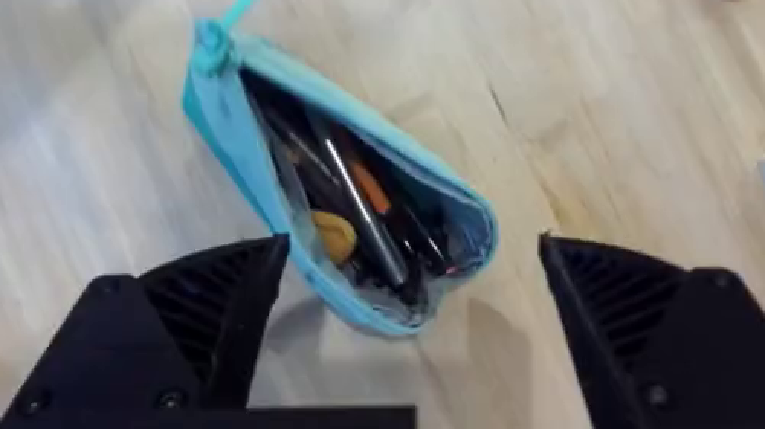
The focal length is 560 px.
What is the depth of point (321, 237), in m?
0.352
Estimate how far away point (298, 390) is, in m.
0.369
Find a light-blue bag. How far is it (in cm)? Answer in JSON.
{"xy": [225, 119], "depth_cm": 34.4}
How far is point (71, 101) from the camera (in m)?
0.378
